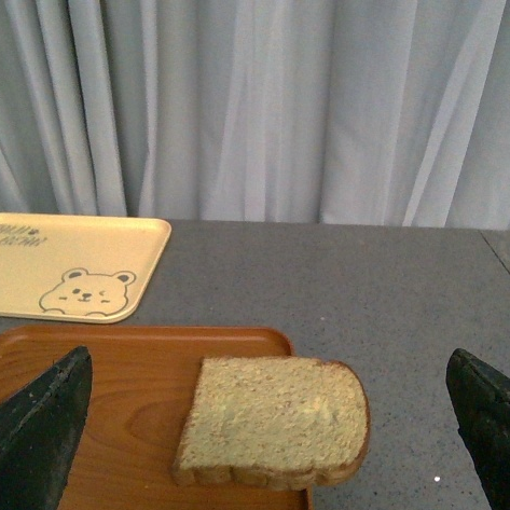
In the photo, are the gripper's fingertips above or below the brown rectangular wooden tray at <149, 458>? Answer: above
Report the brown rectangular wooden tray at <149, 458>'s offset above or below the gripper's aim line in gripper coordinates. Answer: 23.7 centimetres down
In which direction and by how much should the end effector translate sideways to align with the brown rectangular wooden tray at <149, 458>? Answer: 7.6 centimetres left
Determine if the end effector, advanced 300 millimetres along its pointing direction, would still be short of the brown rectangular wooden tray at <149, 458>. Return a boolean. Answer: false
